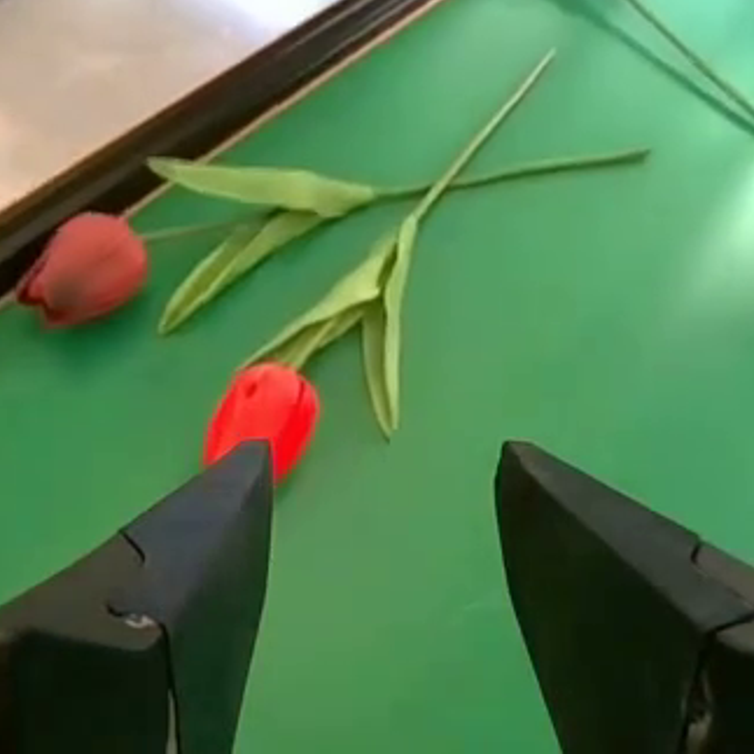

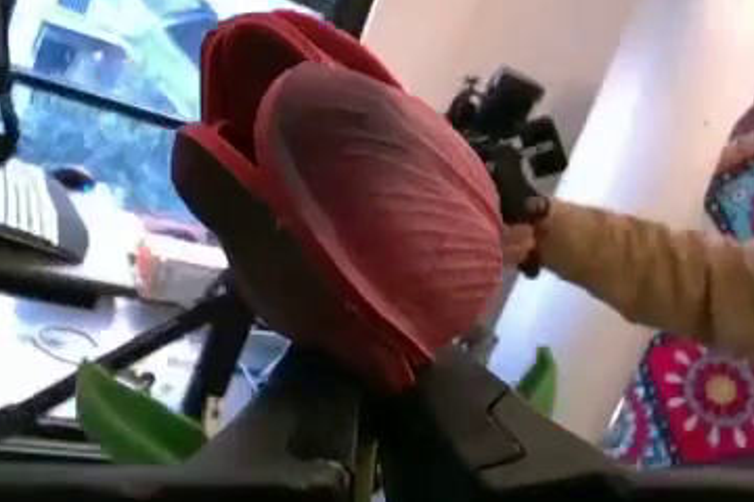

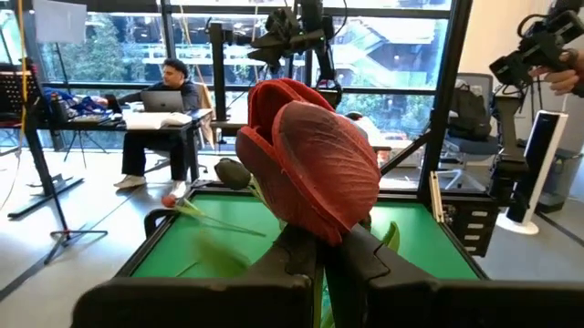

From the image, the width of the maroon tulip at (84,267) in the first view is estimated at 0.033 m.
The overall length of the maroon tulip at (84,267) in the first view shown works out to 0.046 m.
